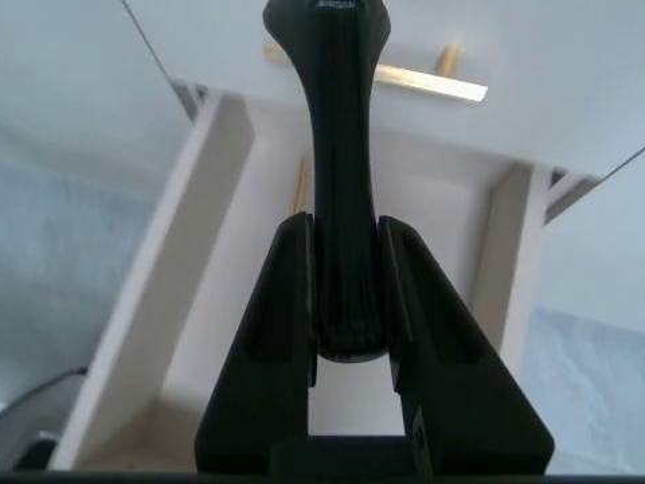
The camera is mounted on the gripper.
Q1. I want to know how far the point at (57, 222) is from the point at (364, 389). I need it in centimetres.
A1. 90.3

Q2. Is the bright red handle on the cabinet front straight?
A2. The handle is straight, but gold-coloured, not red.

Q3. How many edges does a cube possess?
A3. Twelve edges

Q4. Please determine how far apart the point at (51, 244) and the open drawer at pixel (208, 202) are. I need it in centimetres.
A4. 72.9

Q5. Find the distance between the open drawer at pixel (208, 202) and the camera. I need it in centimetres.
A5. 50.9

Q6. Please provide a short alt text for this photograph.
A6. A black gripper is positioned above an open drawer.

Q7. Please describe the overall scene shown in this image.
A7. The camera looks down past dark gripper fingers, with a glossy dark form between them, towards a pulled-out drawer. The drawer is pale inside and nearly empty, apart from a thin, stick-like item. Light cabinet panels and a greyish floor are visible around it.

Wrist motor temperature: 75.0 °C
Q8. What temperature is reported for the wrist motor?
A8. The wrist motor temperature is reported as 75.0 °C.

